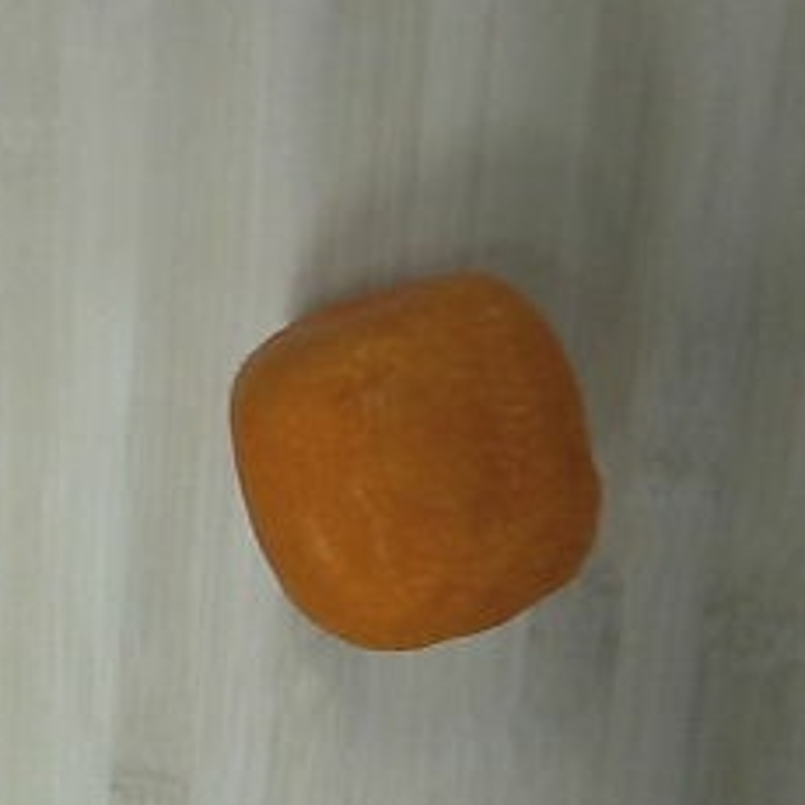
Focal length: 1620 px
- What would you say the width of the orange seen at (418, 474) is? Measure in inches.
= 2.6
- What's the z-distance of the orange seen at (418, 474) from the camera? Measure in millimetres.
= 300
